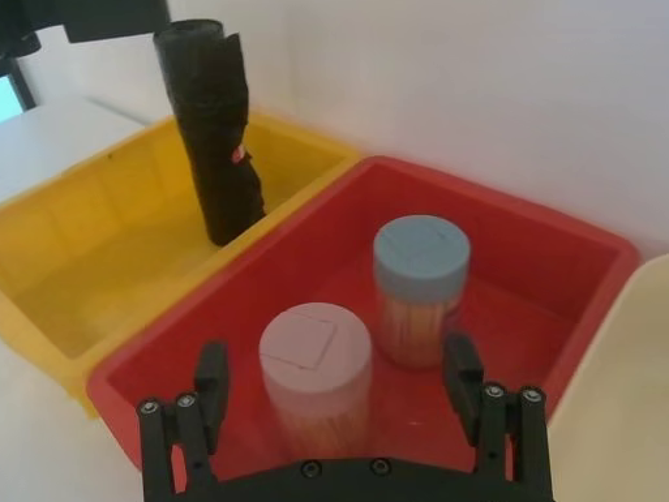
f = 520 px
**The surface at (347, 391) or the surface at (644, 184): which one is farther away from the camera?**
The surface at (644, 184)

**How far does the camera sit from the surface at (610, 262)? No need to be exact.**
About 287 millimetres

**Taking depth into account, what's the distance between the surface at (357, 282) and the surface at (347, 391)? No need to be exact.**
About 153 millimetres

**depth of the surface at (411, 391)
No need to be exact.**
About 299 millimetres

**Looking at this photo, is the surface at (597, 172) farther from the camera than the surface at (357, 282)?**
No

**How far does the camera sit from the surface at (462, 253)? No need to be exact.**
About 264 millimetres

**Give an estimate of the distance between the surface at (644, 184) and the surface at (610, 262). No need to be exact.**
About 45 millimetres

